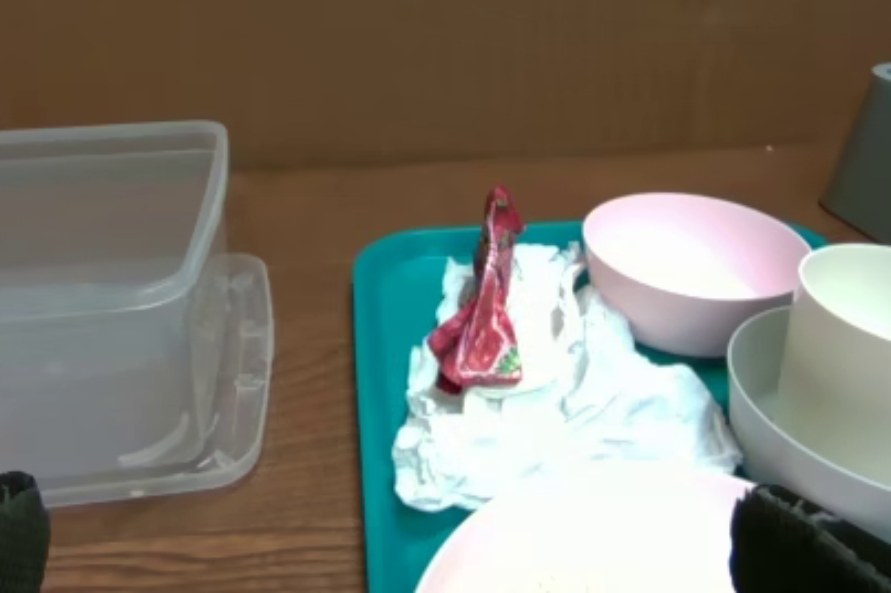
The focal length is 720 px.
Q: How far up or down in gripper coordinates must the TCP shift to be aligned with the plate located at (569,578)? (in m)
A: The up/down offset of the plate located at (569,578) from the tool axis, in the gripper frame, is 0.151 m down.
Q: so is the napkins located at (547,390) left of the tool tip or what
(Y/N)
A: N
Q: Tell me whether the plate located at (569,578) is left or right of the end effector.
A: It's right for the plate located at (569,578).
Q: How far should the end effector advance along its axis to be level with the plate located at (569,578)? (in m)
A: The plate located at (569,578) is 0.115 m ahead.
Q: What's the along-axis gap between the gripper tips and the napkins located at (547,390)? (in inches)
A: 7.9 in in the pointing direction.
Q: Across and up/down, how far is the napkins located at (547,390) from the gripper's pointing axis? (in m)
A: Move 0.071 m to the right and 0.128 m down.
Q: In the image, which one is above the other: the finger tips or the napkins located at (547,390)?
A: The napkins located at (547,390) appears above the finger tips in the image.
